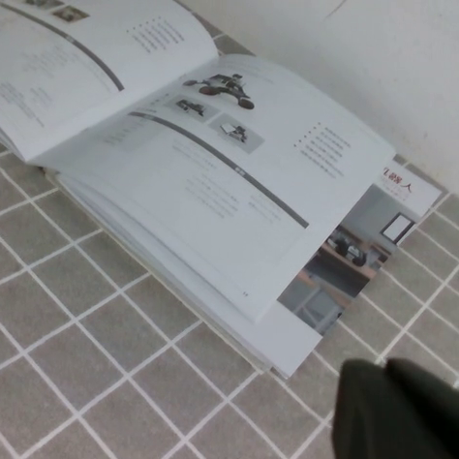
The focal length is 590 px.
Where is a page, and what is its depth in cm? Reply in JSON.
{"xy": [240, 165], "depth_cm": 46.2}
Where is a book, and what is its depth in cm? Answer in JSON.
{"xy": [221, 168], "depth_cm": 45.2}
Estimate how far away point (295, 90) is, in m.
0.552
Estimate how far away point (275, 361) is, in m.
0.365
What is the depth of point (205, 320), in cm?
38.5
